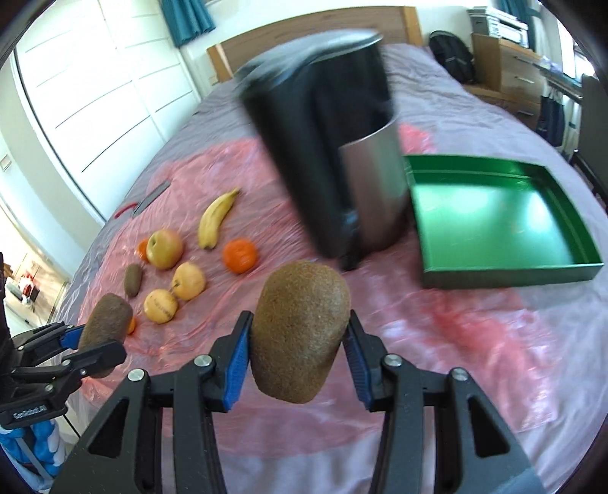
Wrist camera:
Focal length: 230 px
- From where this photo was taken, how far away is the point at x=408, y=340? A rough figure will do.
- 17cm
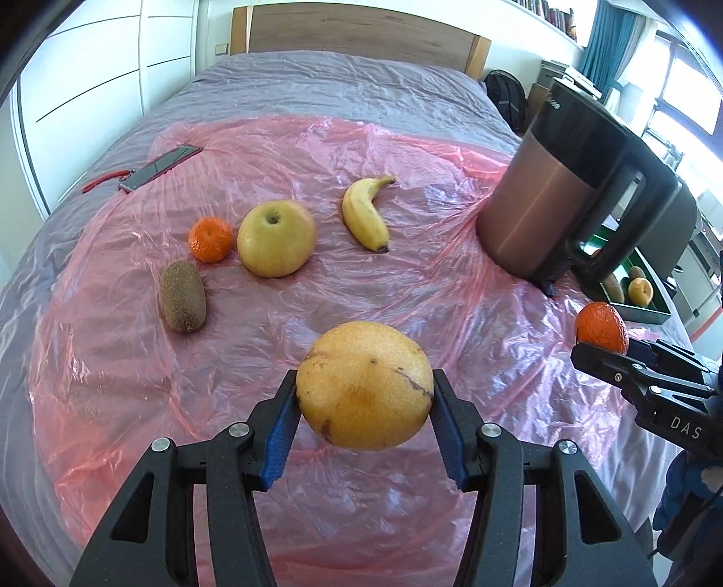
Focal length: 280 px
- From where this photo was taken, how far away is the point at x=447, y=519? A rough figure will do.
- 13cm
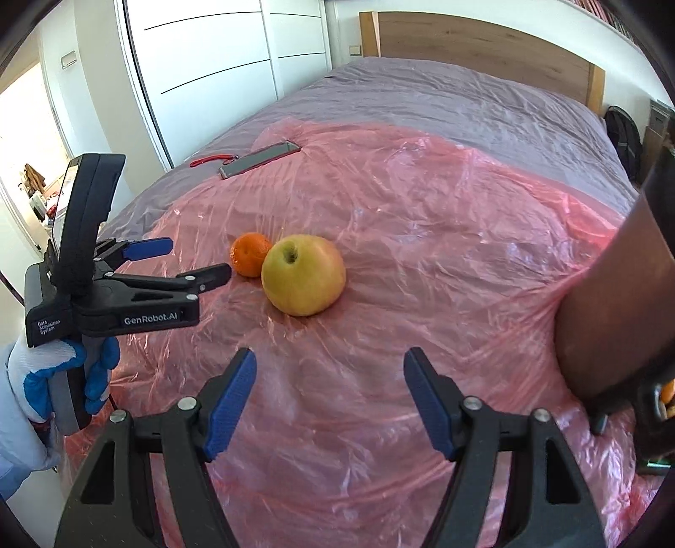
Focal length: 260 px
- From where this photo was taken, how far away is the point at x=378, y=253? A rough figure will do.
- 24cm
